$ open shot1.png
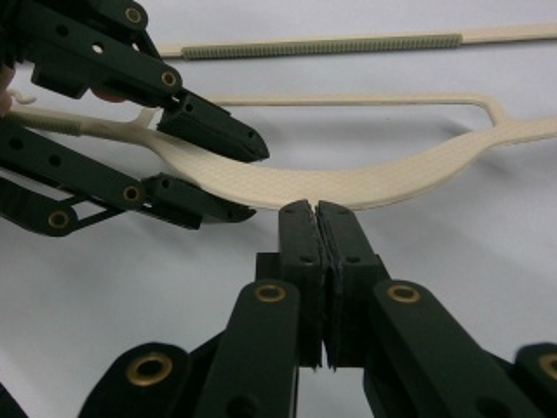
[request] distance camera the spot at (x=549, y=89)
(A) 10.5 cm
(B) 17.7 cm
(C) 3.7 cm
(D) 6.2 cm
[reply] (B) 17.7 cm
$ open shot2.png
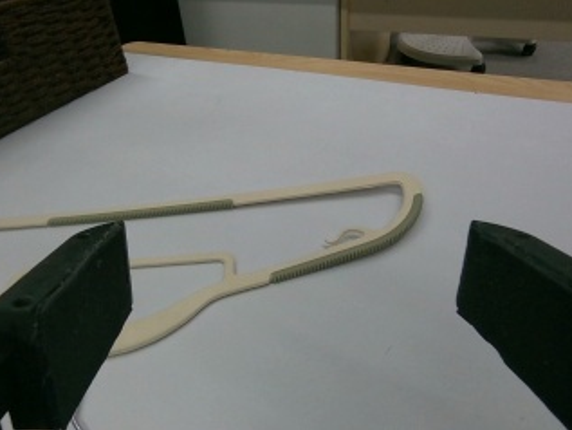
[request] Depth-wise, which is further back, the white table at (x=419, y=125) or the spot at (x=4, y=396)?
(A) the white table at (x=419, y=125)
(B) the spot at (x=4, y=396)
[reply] (A) the white table at (x=419, y=125)
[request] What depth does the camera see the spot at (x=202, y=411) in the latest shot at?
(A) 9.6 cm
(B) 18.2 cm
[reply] (B) 18.2 cm
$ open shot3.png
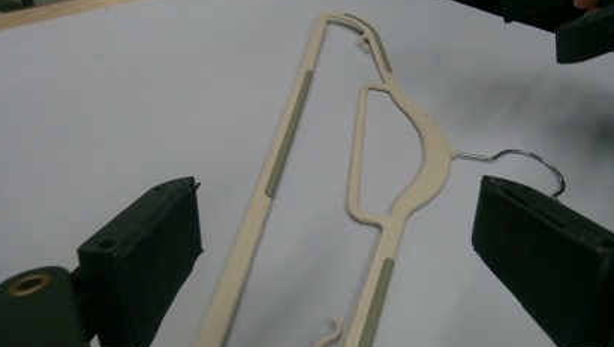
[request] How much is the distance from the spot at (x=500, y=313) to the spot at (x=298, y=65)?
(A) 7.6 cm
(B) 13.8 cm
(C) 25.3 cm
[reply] (C) 25.3 cm
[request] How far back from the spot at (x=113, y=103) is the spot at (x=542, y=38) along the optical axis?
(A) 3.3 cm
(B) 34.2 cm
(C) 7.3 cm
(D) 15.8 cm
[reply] (D) 15.8 cm
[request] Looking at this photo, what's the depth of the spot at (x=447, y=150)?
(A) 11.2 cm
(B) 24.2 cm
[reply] (B) 24.2 cm
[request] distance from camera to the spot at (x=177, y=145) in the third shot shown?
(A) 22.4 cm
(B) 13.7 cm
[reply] (A) 22.4 cm
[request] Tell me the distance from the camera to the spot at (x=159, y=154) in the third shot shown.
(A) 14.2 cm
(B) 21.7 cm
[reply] (B) 21.7 cm
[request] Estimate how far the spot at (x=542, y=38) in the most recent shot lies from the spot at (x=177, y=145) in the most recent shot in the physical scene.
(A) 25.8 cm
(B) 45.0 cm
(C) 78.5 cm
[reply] (B) 45.0 cm
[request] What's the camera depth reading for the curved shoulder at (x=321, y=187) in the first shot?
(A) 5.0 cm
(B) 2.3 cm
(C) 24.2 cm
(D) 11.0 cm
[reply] (D) 11.0 cm
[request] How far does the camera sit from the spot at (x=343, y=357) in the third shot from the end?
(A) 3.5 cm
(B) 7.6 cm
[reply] (B) 7.6 cm
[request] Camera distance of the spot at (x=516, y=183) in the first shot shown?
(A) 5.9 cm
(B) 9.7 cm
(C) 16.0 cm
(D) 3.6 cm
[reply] (C) 16.0 cm
